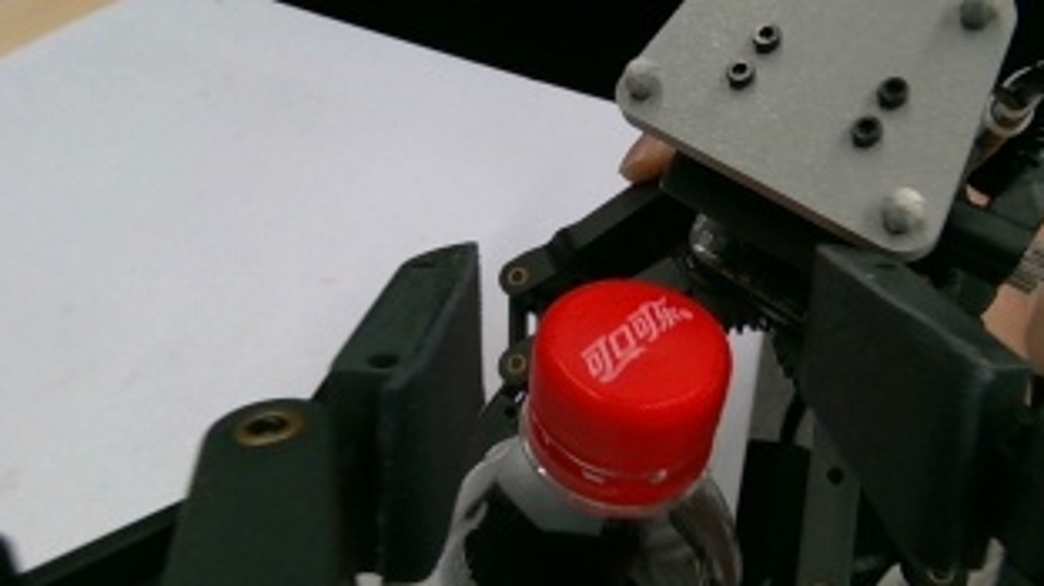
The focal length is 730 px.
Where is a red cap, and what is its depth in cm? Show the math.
Position in the image: (630, 356)
Edges: (603, 499), (647, 283)
Span in pixels = √((647 − 603)² + (499 − 283)²) = 220 px
Physical span ≈ 3.5 cm
Depth = focal length × physical span ÷ span in pixels = 730 × 3.5 ÷ 220 = 11.6 cm
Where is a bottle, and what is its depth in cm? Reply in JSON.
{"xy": [590, 560], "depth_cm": 12.3}
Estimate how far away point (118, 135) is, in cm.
41.6
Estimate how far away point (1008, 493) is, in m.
0.074
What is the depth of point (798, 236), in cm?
13.4
